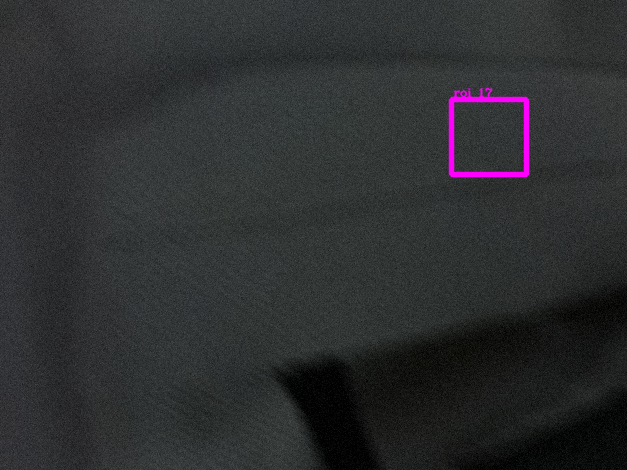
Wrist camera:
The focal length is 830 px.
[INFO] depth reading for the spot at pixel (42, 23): 13 centimeters
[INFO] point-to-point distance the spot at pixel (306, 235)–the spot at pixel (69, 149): 4 centimeters
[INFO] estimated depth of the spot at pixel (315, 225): 12 centimeters
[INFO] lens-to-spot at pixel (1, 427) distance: 13 centimeters
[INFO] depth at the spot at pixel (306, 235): 11 centimeters
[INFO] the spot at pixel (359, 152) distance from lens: 12 centimeters
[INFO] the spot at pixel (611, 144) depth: 13 centimeters
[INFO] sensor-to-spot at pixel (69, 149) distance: 13 centimeters
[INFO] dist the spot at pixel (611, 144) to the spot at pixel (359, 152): 4 centimeters
